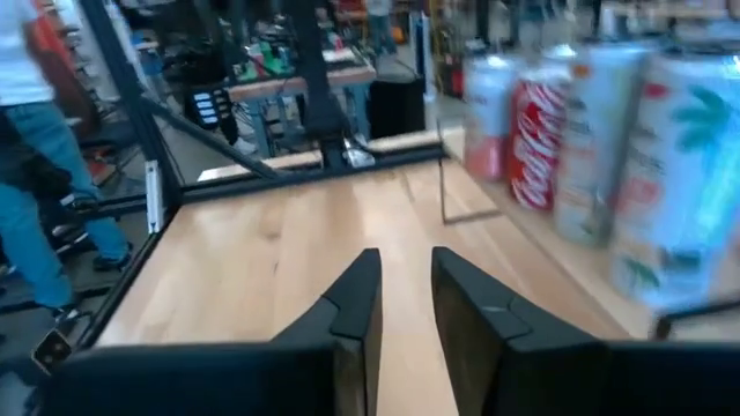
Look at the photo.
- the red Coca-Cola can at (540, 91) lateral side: right
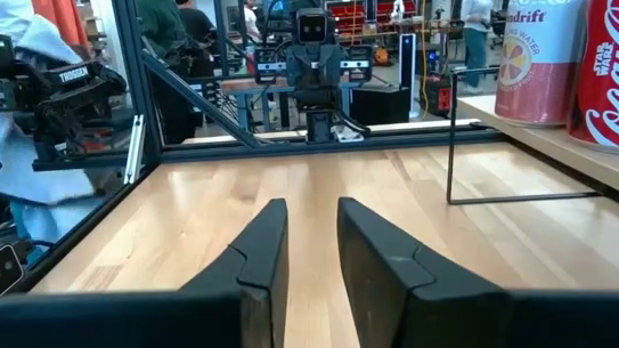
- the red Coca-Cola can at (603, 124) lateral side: right
